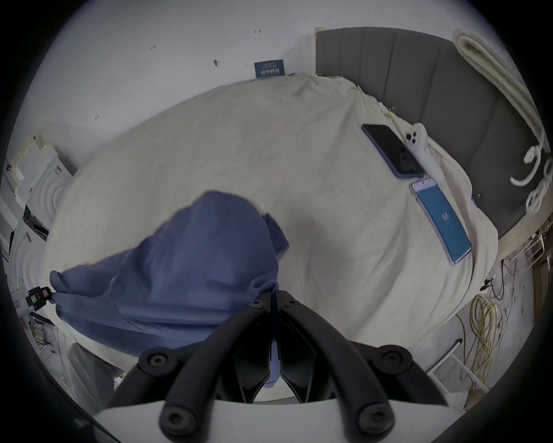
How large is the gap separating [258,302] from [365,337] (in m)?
0.13

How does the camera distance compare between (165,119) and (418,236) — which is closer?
(418,236)

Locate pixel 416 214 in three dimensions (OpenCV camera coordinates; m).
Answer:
(0.210, -0.011, 0.188)

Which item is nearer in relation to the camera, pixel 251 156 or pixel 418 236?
pixel 418 236

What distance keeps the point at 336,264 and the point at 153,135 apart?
0.69 meters

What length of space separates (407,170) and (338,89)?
1.405 feet

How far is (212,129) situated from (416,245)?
47.8cm

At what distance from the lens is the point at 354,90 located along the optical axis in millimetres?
398

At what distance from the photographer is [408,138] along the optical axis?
240mm

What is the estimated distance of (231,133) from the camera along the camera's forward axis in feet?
1.07

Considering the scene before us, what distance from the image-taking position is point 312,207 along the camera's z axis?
21.1 centimetres

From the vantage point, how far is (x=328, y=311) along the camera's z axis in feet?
0.49

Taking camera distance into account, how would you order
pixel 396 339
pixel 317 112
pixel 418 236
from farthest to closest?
pixel 317 112
pixel 418 236
pixel 396 339

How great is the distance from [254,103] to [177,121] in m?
0.30

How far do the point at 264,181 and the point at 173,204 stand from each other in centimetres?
15.9

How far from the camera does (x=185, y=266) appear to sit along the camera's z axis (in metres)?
0.17

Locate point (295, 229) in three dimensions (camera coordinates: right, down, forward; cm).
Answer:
(2.2, 0.9, 19.9)

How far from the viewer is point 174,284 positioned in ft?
0.55

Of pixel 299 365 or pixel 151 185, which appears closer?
pixel 299 365

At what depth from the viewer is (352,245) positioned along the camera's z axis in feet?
0.59

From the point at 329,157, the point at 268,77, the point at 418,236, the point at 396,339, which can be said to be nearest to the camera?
the point at 396,339

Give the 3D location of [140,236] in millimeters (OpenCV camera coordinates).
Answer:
(-232, 25, 215)

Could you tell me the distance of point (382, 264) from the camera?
0.537 feet
